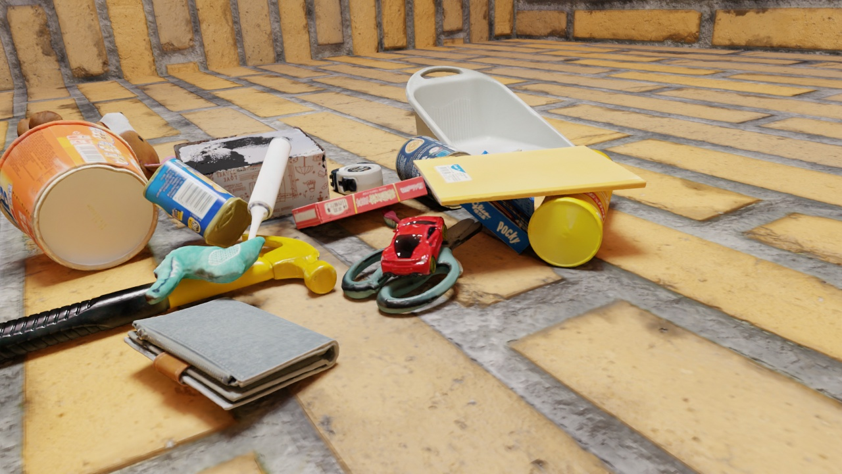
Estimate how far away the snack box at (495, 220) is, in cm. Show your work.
Edges: (460, 206), (533, 206)
Physical size ≈ 8.3 cm
Size in the image = 533 - 460 = 73 px
Focal length ≈ 600 px
Distance from the camera = focal length * physical size / size in the image = 600 * 8.3 / 73 = 68.2 cm
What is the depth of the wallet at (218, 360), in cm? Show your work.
Edges: (125, 339), (337, 355)
Physical size ≈ 16.0 cm
Size in the image = sqrt((337 - 125)^2 + (355 - 339)^2) = 213 px
Distance from the camera = focal length * physical size / size in the image = 600 * 16.0 / 213 = 45.1 cm
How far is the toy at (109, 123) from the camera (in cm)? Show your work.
Edges: (19, 121), (159, 166)
Physical size ≈ 21.3 cm
Size in the image = sqrt((159 - 19)^2 + (166 - 121)^2) = 147 px
Distance from the camera = focal length * physical size / size in the image = 600 * 21.3 / 147 = 86.9 cm
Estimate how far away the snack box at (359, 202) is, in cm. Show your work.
Edges: (294, 220), (425, 184)
Physical size ≈ 16.6 cm
Size in the image = sqrt((425 - 294)^2 + (220 - 184)^2) = 136 px
Distance from the camera = focal length * physical size / size in the image = 600 * 16.6 / 136 = 73.2 cm
